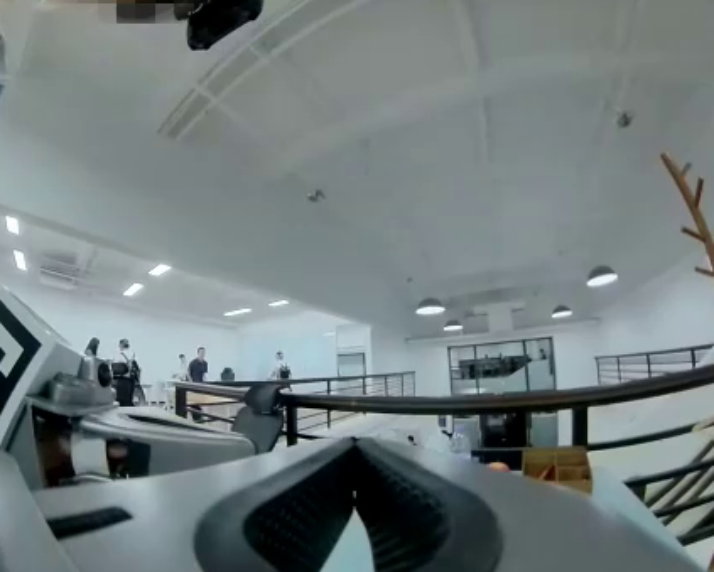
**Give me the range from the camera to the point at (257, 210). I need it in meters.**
3.283

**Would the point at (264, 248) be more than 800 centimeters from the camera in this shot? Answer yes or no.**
No.

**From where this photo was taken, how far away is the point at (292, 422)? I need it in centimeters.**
136.4

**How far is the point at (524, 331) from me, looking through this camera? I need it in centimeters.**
589.2

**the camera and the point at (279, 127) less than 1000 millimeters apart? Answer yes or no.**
No.

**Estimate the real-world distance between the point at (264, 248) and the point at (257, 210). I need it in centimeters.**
53.5

